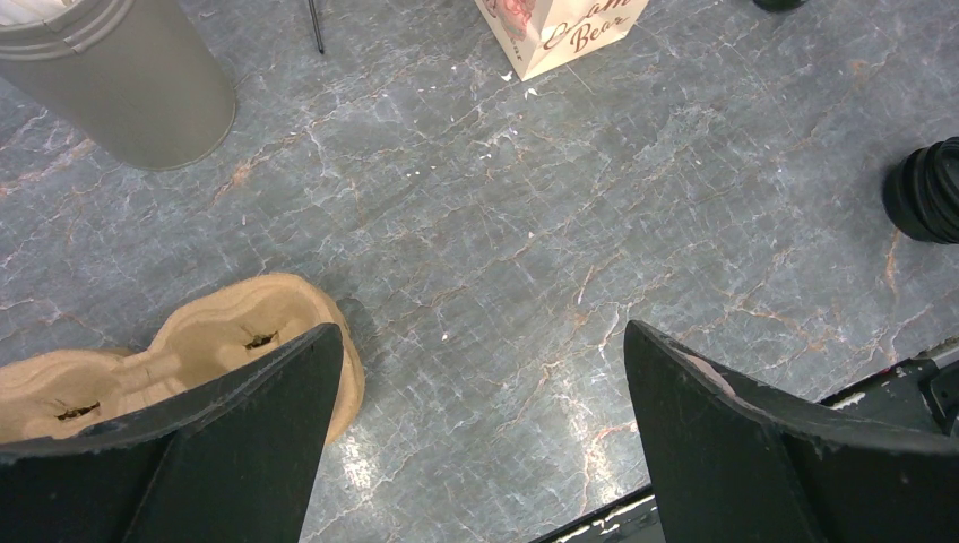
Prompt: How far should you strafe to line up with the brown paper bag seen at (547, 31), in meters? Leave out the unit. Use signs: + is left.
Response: -0.049

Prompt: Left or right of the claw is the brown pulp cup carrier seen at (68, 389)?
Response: left

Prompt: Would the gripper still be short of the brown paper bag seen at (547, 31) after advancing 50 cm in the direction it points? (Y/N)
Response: N.

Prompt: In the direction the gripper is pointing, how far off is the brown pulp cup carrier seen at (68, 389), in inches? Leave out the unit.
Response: 1.7

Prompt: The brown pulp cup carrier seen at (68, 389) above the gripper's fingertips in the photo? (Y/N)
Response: N.

